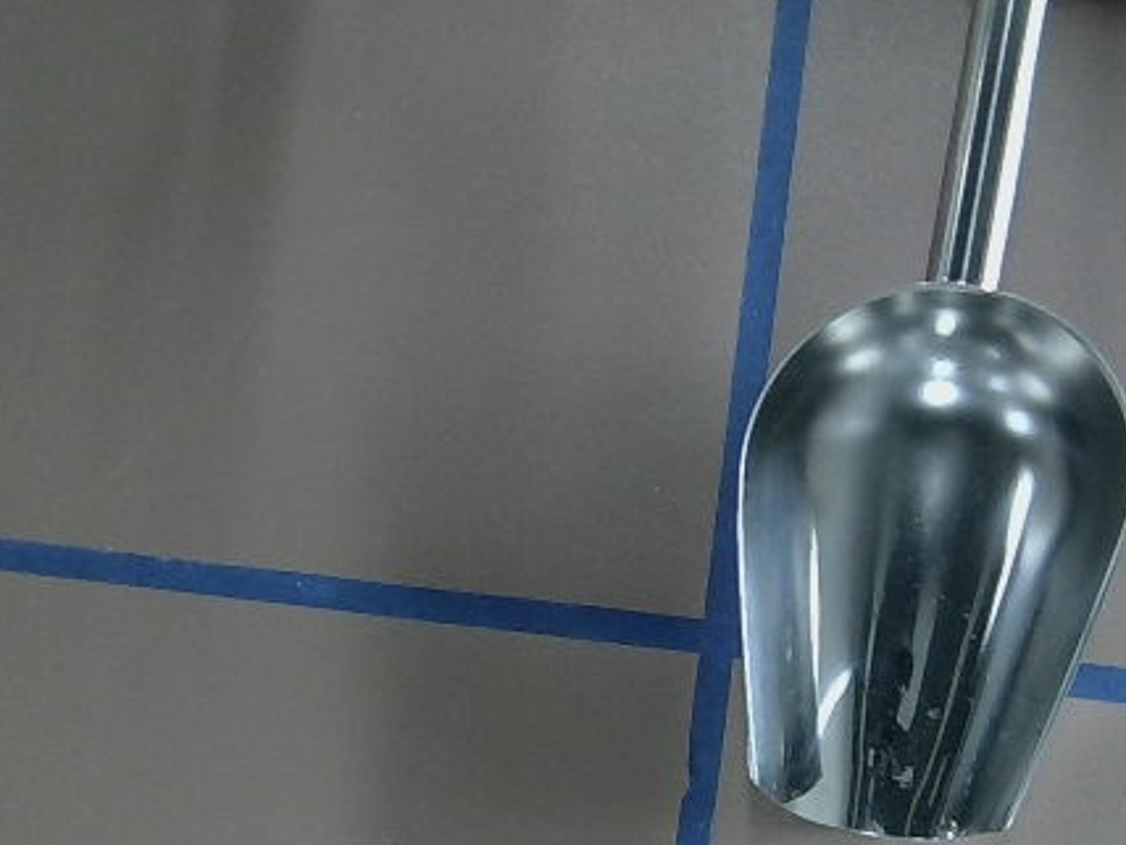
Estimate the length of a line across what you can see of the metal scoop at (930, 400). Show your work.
Actual size ≈ 8.9 cm
Opposite edges: (758, 400), (1122, 400)
Size in the image = 1122 - 758 = 364 px
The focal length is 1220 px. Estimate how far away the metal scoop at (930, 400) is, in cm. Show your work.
Depth = focal length * actual size / size in the image = 1220 * 8.9 / 364 = 29.8 cm
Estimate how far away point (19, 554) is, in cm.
37.6
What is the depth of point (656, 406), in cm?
35.5
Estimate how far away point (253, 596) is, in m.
0.367
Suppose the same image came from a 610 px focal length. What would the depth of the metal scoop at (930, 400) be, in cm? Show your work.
Depth = focal length * actual size / size in the image = 610 * 8.9 / 364 = 14.9 cm
